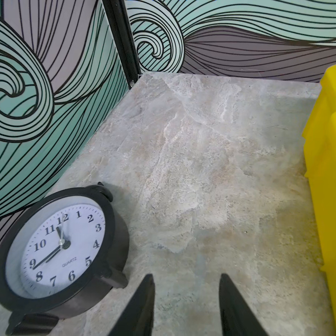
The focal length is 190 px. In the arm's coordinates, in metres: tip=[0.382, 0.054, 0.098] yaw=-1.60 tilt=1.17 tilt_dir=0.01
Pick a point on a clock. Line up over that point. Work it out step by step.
Clock: at (60, 247)
Going straight down, the gripper lands at: (193, 308)
Error right in the picture ≈ -0.116 m
Error up in the picture ≈ 0.042 m
Picture right, in the arm's axes = (cos(yaw), sin(yaw)) = (cos(-1.60), sin(-1.60)) = (-0.029, -1.000)
Picture up, in the arm's axes = (-sin(yaw), cos(yaw)) = (1.000, -0.029)
Move = error right * picture right + error up * picture up = -0.116 * (-0.029, -1.000) + 0.042 * (1.000, -0.029) = (0.045, 0.115) m
New position = tip + move = (0.382, 0.054) + (0.045, 0.115) = (0.427, 0.169) m
Length of the move = sqrt(0.045^2 + 0.115^2) = 0.123 m
Lined up before the move (within 0.02 m)? 0.123 >= 0.02, so no
